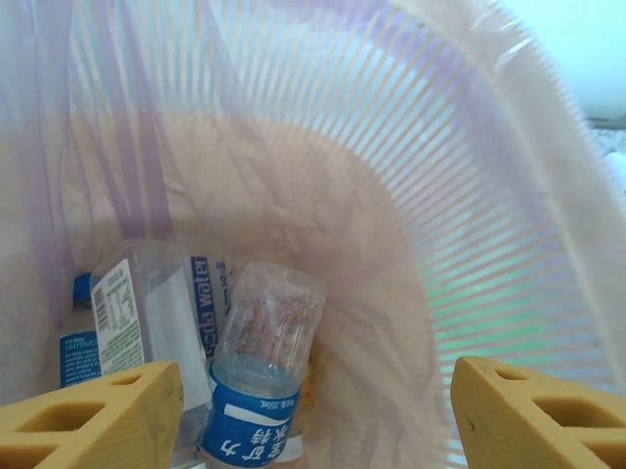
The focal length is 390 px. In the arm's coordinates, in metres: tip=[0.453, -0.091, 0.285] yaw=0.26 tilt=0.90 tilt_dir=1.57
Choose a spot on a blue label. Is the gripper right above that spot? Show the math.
Blue label: at (250, 422)
Where the gripper would land: (238, 395)
Error right in the image ~ 0.009 m
Error up in the image ~ -0.015 m
Image right, in the arm's axes = (cos(yaw), sin(yaw)) = (cos(0.26), sin(0.26)) = (0.966, 0.257)
Image up, in the arm's axes = (-sin(yaw), cos(yaw)) = (-0.257, 0.966)
Move = error right * image right + error up * image up = 0.009 * (0.966, 0.257) + (-0.015) * (-0.257, 0.966) = (0.013, -0.012) m
New position = tip + move = (0.453, -0.091) + (0.013, -0.012) = (0.466, -0.103) m
Length of the move = sqrt(0.013**2 + (-0.012)**2) = 0.018 m
Lined up (within 0.02 m)? 0.018 < 0.02, so yes
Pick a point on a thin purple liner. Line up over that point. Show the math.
Thin purple liner: at (146, 117)
Where the gripper would land: (238, 395)
Error right in the image ~ -0.068 m
Error up in the image ~ 0.140 m
Image right, in the arm's axes = (cos(yaw), sin(yaw)) = (cos(0.26), sin(0.26)) = (0.966, 0.257)
Image up, in the arm's axes = (-sin(yaw), cos(yaw)) = (-0.257, 0.966)
Move = error right * image right + error up * image up = -0.068 * (0.966, 0.257) + 0.140 * (-0.257, 0.966) = (-0.102, 0.118) m
New position = tip + move = (0.453, -0.091) + (-0.102, 0.118) = (0.351, 0.027) m
Length of the move = sqrt((-0.102)**2 + 0.118**2) = 0.156 m
Lined up to begin with (within 0.02 m)? 0.156 >= 0.02, so no
